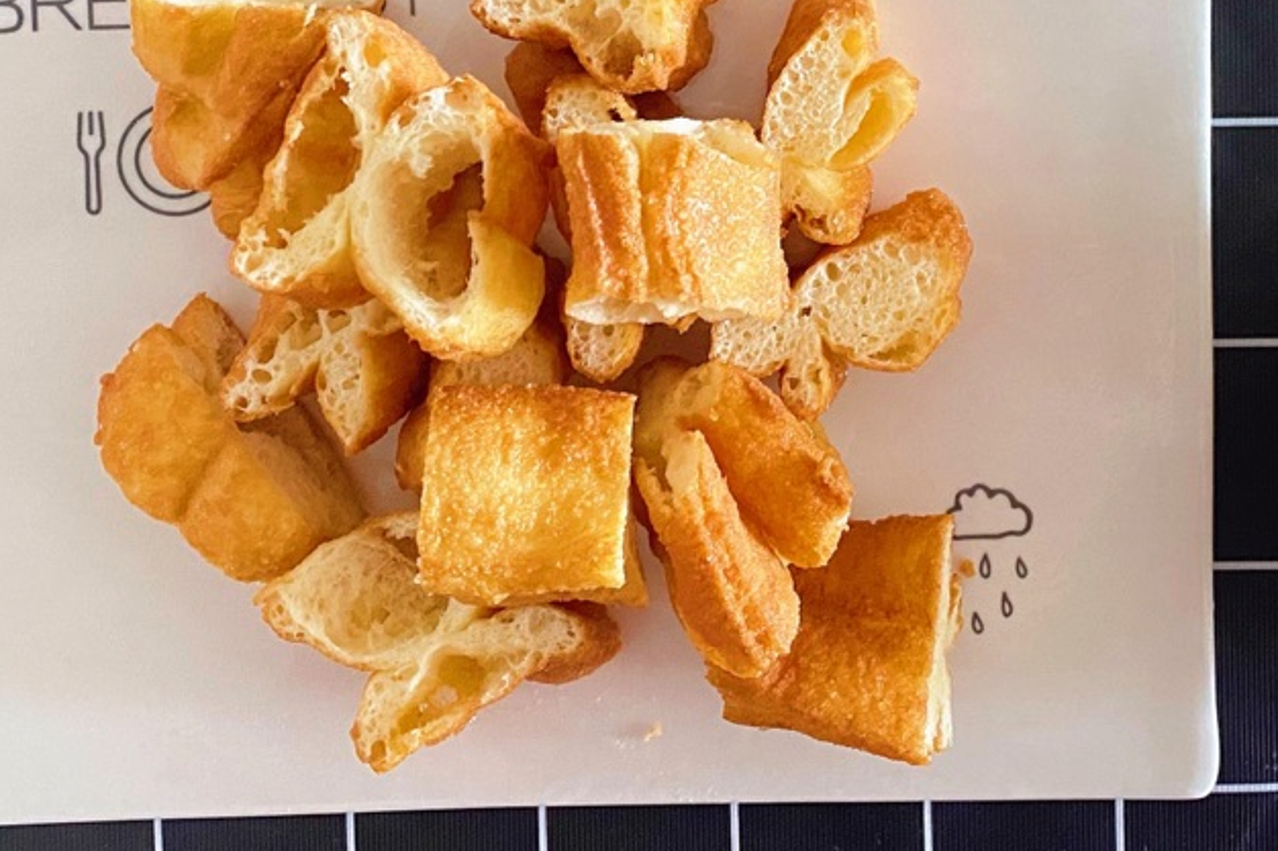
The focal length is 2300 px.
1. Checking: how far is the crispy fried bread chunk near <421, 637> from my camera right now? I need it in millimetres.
Around 364 millimetres.
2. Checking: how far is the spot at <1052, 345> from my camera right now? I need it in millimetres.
Around 385 millimetres.
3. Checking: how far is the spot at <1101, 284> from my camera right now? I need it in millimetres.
Around 385 millimetres.
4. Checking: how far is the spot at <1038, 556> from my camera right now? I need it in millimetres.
Around 386 millimetres.
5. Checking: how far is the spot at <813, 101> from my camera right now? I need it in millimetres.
Around 361 millimetres.
